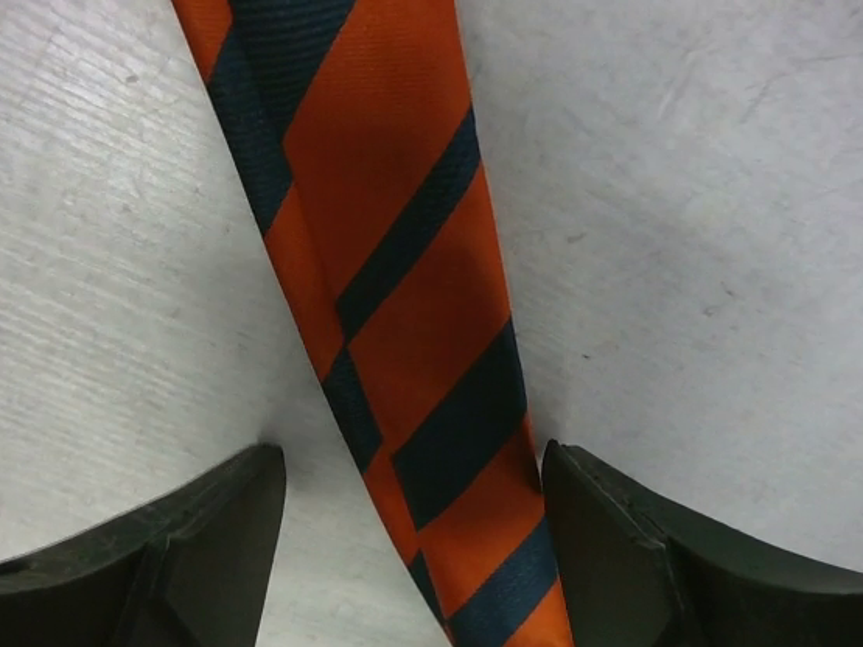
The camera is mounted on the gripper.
What's the fingertip-to-target distance if the target is the fabric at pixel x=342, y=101? Roughly is fine. Don't use digits. -> Eighty-one millimetres
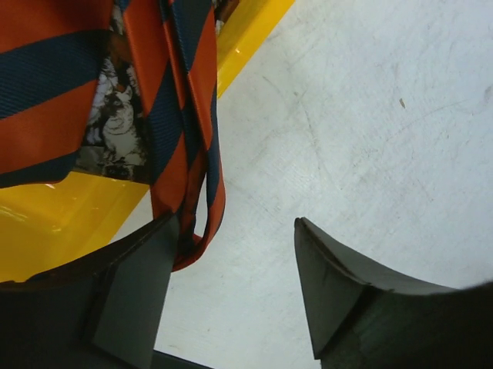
What's the fingertip-to-target distance if the target is the fabric at pixel x=54, y=41? Roughly is fine. Don't use digits. -> One hundred four millimetres
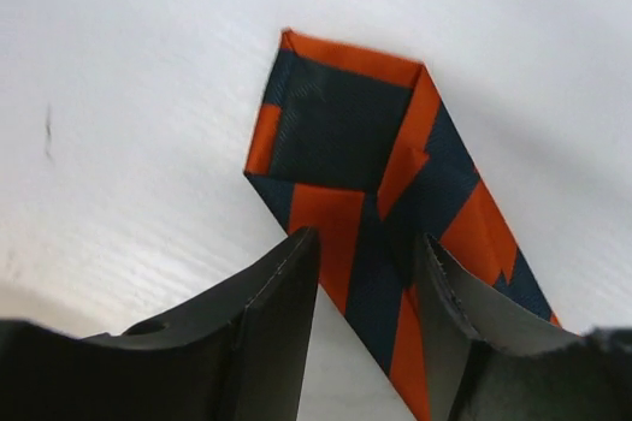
What's the fingertip-to-target distance if the target is the fabric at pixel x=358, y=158? Roughly is fine. Don't use digits. -> Twenty-nine millimetres
